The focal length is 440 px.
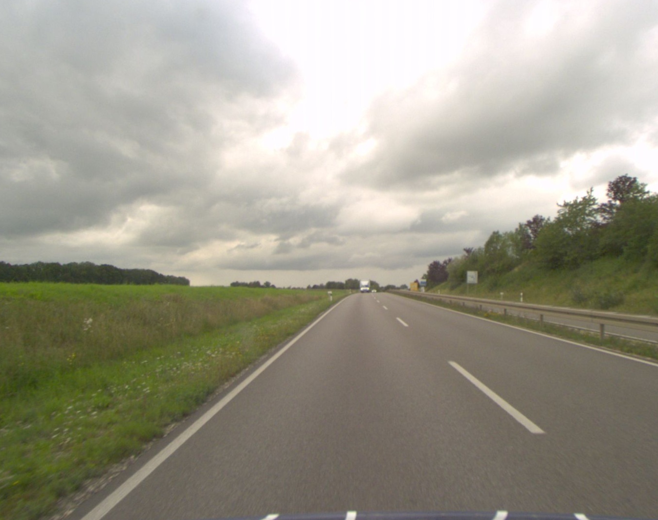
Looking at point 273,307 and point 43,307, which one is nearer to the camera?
point 43,307

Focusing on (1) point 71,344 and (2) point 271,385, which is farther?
(1) point 71,344

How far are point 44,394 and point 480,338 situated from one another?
10342 millimetres

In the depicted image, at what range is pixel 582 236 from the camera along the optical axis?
164 feet

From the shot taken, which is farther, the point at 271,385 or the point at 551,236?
the point at 551,236

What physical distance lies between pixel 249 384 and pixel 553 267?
52748 millimetres

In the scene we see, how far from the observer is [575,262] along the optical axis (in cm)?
4795

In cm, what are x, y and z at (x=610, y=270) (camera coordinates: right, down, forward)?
(2602, 103, 3952)

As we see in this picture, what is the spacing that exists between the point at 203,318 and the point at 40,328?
24.6 feet

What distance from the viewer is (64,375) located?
839 cm

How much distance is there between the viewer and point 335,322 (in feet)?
64.0

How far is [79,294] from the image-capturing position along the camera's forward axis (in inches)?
550

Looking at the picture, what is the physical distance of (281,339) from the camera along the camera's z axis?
13.2m

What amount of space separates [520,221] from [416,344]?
64.5 meters

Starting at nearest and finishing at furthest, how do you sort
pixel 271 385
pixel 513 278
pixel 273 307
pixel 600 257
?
1. pixel 271 385
2. pixel 273 307
3. pixel 600 257
4. pixel 513 278

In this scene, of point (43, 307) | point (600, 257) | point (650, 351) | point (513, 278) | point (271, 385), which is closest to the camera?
point (271, 385)

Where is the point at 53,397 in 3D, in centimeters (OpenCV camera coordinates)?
(-431, 219, 712)

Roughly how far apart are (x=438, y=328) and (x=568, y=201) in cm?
4545

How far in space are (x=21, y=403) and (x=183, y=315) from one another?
9603 mm

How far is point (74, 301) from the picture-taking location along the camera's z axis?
1298 centimetres

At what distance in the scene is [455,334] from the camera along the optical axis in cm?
1377

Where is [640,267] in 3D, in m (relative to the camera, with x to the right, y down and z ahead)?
(26.72, 0.74, 36.67)

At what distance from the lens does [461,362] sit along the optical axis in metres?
8.81
